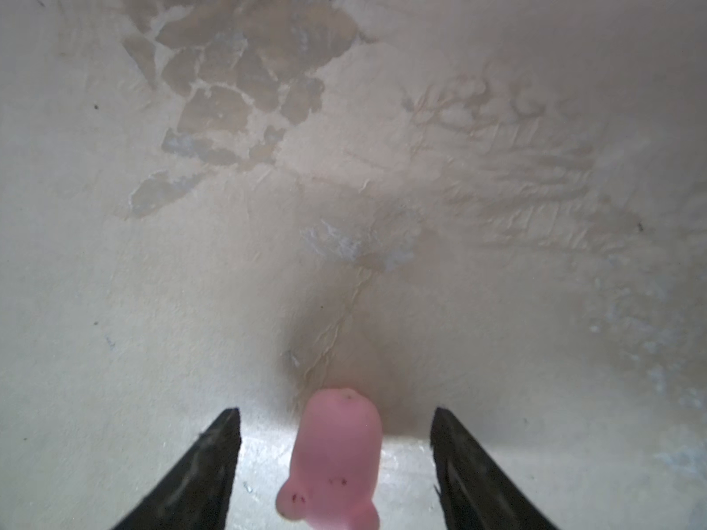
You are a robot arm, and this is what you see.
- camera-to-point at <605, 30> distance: 118 mm.
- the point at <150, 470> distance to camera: 121 mm.
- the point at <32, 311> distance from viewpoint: 121 mm.
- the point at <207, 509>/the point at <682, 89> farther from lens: The point at <682, 89>.
